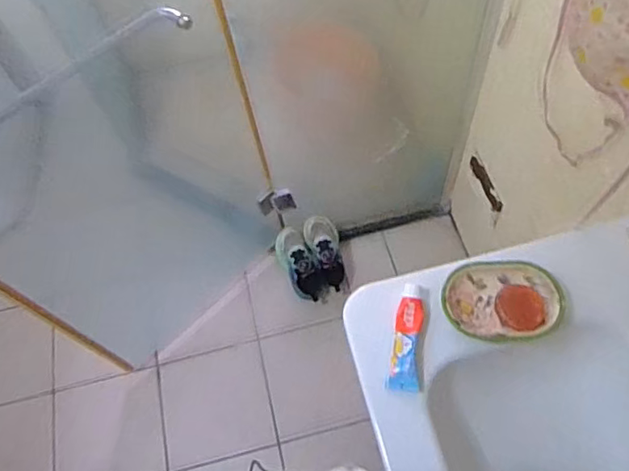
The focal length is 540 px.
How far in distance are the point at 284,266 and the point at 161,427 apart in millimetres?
582

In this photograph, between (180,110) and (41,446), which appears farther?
(180,110)

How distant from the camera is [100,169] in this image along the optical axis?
6.672 feet

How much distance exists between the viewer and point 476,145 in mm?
1394

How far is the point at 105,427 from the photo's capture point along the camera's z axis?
1587mm

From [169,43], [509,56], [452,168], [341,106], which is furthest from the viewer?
[169,43]

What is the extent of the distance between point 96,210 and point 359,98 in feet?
3.522

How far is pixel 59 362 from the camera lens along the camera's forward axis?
5.675 ft

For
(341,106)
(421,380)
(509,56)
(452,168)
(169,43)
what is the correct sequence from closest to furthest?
(421,380)
(509,56)
(452,168)
(341,106)
(169,43)

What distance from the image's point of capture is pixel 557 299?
699mm

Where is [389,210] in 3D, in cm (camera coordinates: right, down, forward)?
(24.9, -8.1, 176.8)

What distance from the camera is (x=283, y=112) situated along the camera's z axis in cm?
173.9

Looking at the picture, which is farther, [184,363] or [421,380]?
[184,363]

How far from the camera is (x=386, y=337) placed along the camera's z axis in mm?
710

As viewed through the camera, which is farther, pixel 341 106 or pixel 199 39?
pixel 199 39

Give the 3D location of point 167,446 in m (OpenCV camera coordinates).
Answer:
(-0.415, 0.598, 1.538)

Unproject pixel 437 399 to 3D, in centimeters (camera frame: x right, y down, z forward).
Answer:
(16.5, 22.0, 71.7)

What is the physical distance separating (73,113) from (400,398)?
5.736 feet

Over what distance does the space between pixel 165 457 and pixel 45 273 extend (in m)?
0.891

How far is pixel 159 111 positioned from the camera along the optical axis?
6.646ft

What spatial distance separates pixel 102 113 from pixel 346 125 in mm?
915

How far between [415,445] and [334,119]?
1.253 meters

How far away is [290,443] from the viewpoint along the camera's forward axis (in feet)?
4.946
